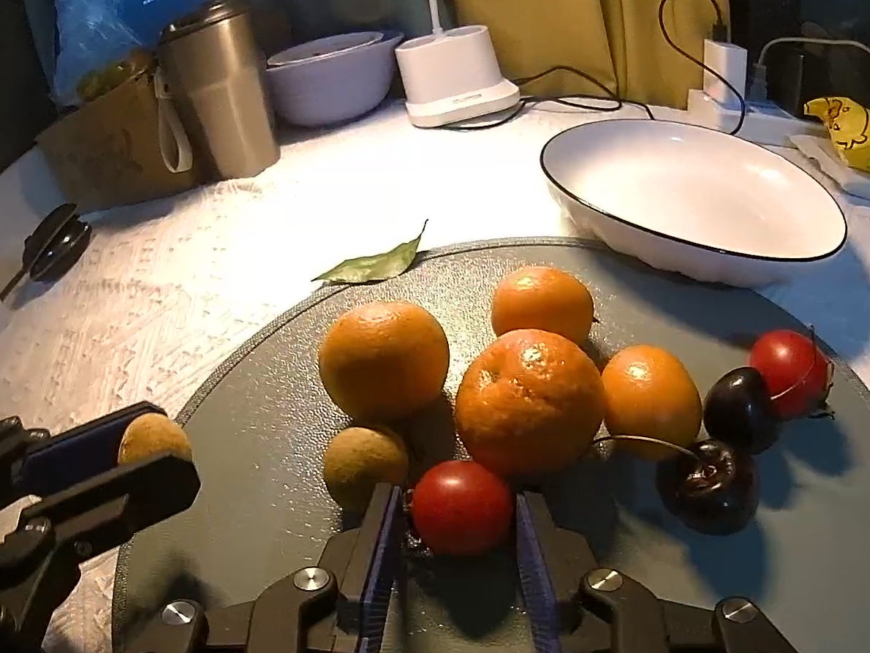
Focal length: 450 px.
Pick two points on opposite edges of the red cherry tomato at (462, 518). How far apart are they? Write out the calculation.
Real size ≈ 2.6 cm
Edge pixels: (462, 460), (462, 556)
Size in pixels = 556 − 460 = 96 px
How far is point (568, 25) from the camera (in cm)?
32.1
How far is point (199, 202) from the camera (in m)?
0.326
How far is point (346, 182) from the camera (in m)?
0.298
